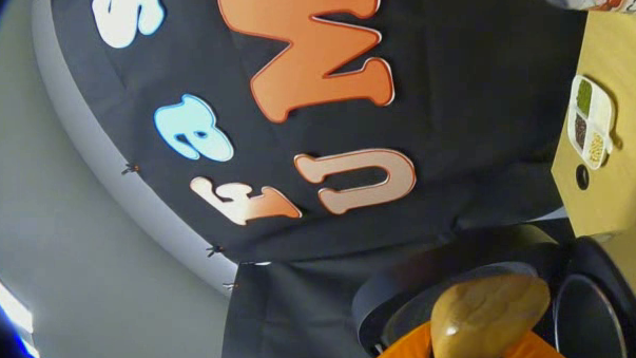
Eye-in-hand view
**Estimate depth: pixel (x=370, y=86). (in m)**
Looks like 0.653 meters.

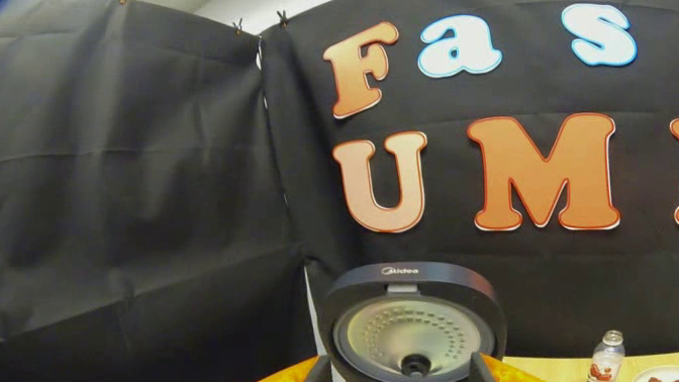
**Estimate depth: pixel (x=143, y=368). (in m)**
Looks like 0.589 meters.

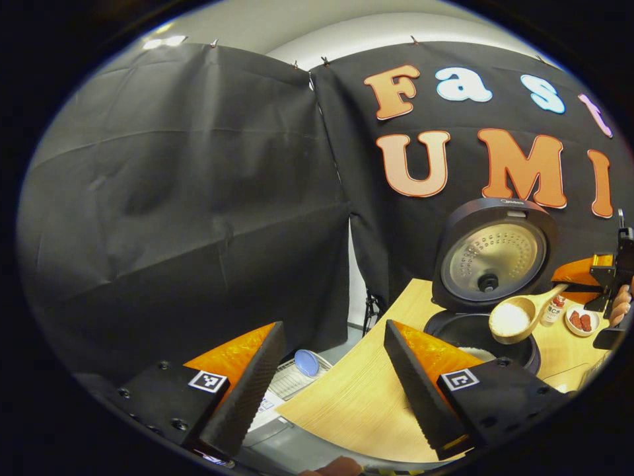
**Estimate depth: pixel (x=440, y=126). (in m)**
Looks like 0.629 meters.

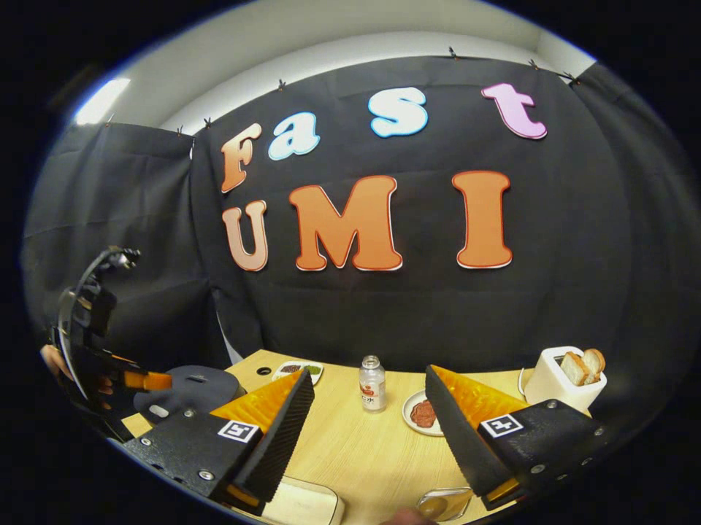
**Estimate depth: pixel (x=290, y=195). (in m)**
Looks like 0.764 meters.

